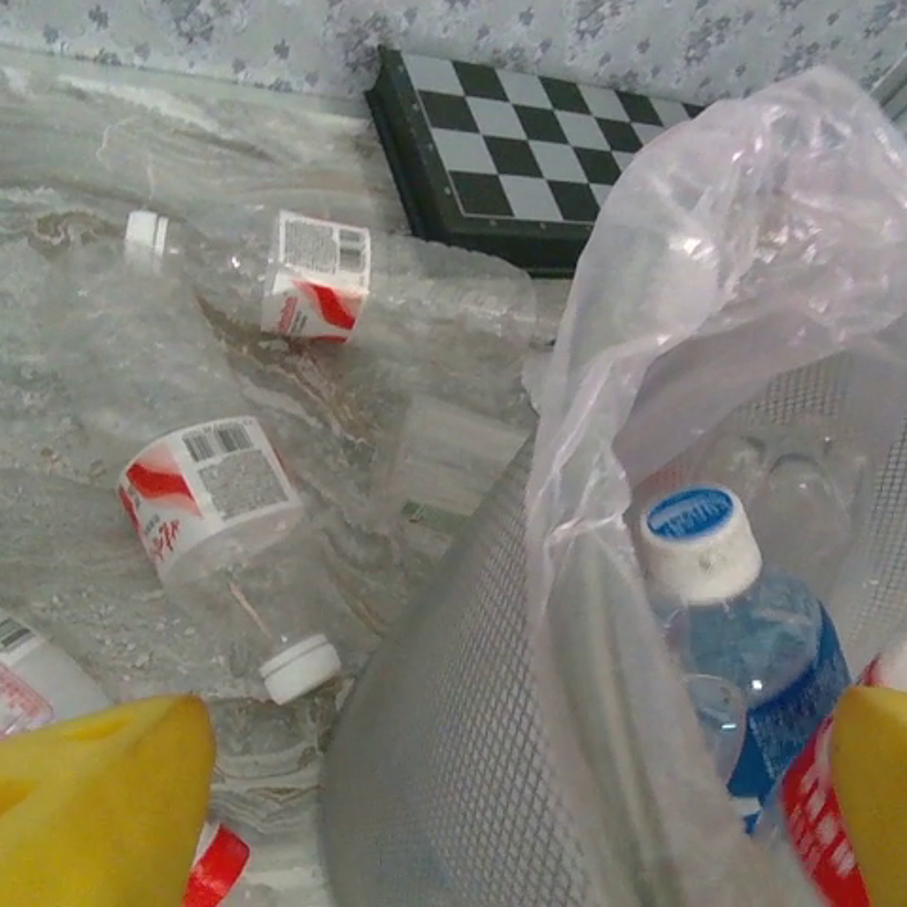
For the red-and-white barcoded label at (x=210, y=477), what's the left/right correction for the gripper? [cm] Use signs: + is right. -12.8
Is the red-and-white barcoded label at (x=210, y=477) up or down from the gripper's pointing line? down
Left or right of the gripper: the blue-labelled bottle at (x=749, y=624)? right
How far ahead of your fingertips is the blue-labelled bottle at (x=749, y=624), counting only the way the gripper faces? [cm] 10.2
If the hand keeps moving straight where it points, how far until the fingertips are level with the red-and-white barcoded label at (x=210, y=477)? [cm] 20.5
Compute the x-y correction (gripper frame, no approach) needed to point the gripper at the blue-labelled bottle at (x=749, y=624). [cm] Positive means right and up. 6.6, -6.3
